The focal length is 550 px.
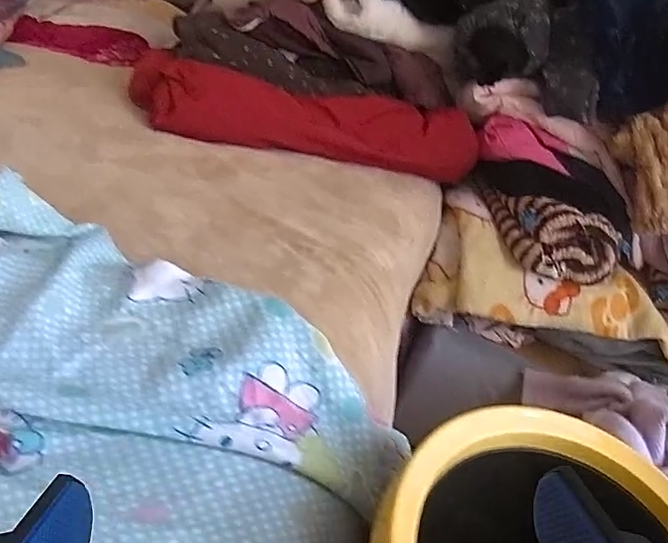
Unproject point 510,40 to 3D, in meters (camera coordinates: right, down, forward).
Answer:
(0.274, -0.364, 0.765)

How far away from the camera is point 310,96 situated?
0.799 meters

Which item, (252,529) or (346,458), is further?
(346,458)

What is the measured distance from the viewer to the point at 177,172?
0.616 m

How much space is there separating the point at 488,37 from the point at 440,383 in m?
0.555

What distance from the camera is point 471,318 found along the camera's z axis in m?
0.860

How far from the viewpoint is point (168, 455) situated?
0.267 metres

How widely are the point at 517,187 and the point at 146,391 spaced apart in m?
0.707

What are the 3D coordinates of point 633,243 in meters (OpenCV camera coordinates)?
(0.501, -0.059, 0.815)

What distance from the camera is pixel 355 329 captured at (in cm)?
46.0

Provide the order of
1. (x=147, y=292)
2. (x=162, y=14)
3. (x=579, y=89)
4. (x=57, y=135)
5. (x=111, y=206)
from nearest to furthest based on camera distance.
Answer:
(x=147, y=292)
(x=111, y=206)
(x=57, y=135)
(x=579, y=89)
(x=162, y=14)

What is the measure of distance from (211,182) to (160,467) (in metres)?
0.413

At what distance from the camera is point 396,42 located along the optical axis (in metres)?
0.877

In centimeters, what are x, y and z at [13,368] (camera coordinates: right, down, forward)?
(-18.9, 5.3, 27.9)

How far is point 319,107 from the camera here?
79.2 centimetres

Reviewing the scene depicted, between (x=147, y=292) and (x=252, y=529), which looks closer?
(x=252, y=529)

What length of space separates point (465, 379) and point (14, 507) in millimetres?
733

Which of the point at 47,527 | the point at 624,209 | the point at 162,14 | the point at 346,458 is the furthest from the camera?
the point at 162,14

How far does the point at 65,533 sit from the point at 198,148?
0.667 m

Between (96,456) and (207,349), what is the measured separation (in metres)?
0.101

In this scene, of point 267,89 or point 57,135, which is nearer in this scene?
point 57,135

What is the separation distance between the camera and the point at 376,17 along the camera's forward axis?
2.770 ft

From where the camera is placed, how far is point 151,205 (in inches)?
20.74
